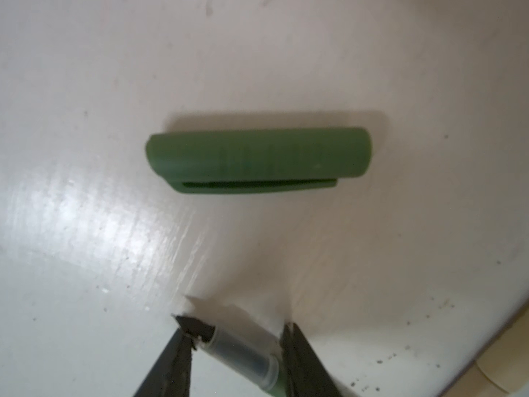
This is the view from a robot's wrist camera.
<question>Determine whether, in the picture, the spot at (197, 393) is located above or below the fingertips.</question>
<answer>below</answer>
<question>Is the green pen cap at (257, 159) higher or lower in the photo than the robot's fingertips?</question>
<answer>higher</answer>
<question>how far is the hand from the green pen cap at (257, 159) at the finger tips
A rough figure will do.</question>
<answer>7cm</answer>
